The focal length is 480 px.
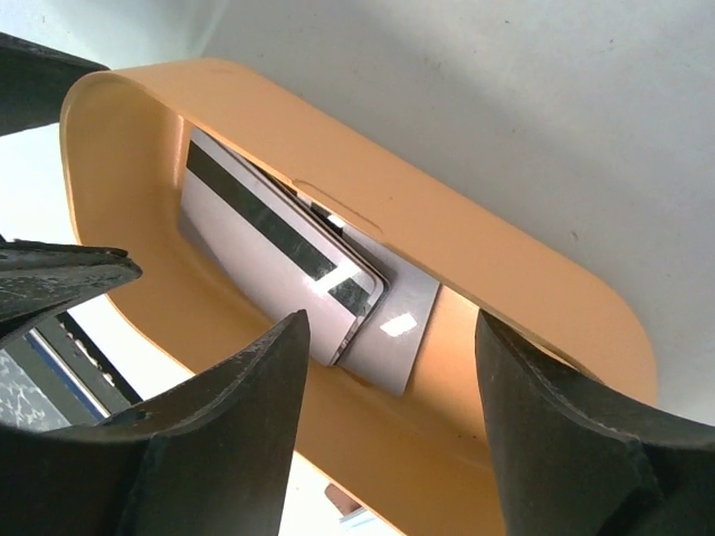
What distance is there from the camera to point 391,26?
4.89 inches

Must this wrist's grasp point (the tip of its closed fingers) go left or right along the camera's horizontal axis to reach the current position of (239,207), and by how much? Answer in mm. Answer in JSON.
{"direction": "left", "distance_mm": 53}

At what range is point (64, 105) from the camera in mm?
146

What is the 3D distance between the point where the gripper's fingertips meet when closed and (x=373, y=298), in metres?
0.015

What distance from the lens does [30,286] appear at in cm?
12.5

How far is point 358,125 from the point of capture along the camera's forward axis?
0.471ft

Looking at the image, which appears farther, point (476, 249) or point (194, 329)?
point (194, 329)

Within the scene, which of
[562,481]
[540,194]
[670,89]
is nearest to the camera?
[562,481]

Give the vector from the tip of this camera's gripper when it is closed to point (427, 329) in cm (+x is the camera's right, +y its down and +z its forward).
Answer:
(1.4, 0.4, 1.6)

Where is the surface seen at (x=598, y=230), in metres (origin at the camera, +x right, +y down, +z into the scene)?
(0.062, -0.010, 0.120)

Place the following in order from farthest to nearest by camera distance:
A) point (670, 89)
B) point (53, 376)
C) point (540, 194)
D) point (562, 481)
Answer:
point (53, 376)
point (540, 194)
point (670, 89)
point (562, 481)

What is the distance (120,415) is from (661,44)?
125 mm

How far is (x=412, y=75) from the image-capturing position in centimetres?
12.7

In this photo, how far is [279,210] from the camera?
16.7cm

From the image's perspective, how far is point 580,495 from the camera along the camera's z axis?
6.5 cm

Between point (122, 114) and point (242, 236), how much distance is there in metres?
0.055

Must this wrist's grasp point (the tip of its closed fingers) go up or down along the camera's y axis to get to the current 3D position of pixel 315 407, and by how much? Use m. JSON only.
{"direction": "down", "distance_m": 0.035}

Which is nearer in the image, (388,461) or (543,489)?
(543,489)

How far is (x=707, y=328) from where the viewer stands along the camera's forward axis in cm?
11.6

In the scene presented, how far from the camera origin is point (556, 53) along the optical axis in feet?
0.350

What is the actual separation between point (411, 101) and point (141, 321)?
0.427 ft

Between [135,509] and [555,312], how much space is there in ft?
0.292

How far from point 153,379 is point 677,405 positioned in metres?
0.279

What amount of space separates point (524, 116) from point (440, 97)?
23mm

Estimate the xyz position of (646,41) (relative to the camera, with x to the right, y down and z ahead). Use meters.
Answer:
(0.061, -0.048, 0.097)

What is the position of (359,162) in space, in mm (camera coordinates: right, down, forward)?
(1, -28, 129)

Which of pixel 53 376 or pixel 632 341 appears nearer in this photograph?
pixel 632 341
